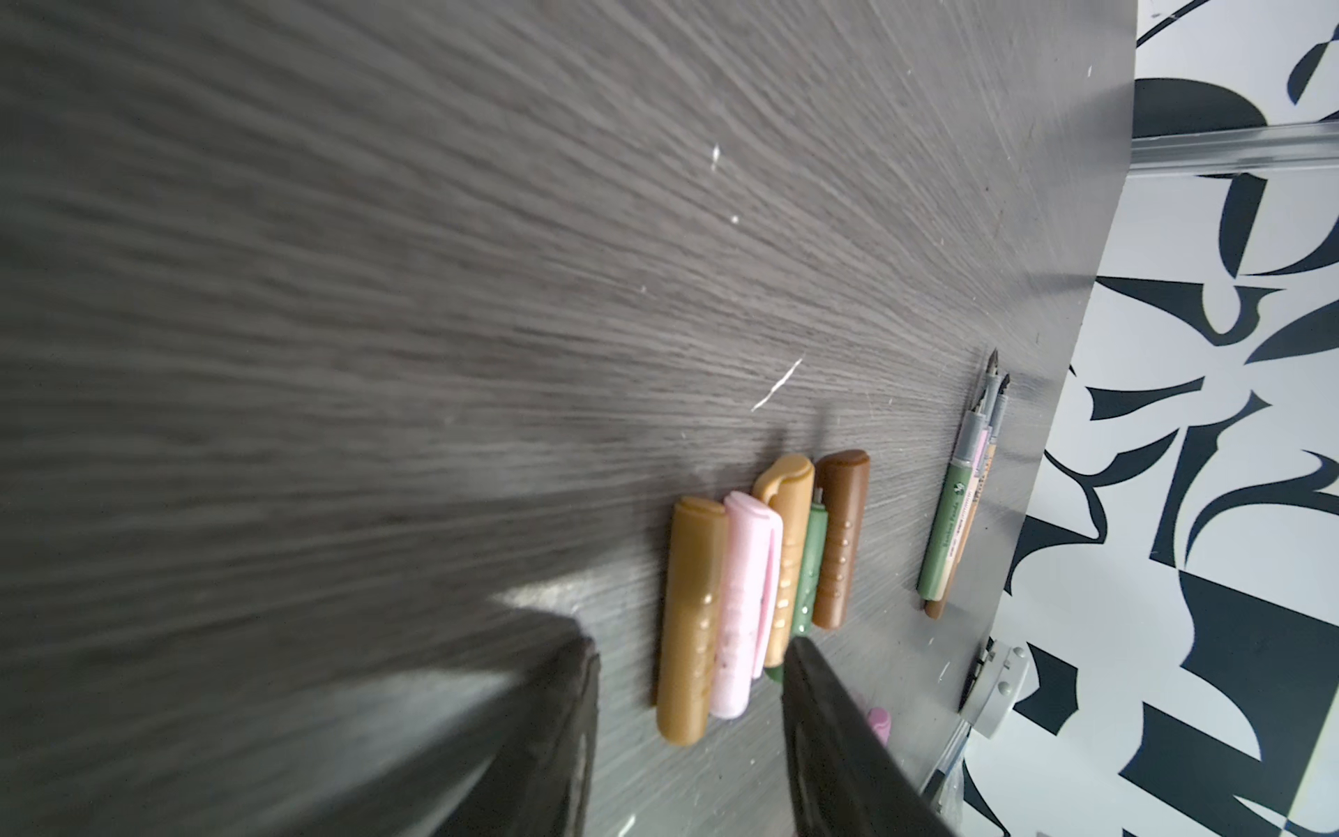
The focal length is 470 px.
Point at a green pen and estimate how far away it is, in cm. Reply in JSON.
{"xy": [936, 565], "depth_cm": 28.1}
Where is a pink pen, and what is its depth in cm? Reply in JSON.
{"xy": [750, 570], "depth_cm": 11.6}
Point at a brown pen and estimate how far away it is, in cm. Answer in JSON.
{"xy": [699, 527], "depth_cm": 9.9}
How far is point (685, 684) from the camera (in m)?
0.107
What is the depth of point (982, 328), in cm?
26.3
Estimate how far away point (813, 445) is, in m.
0.149
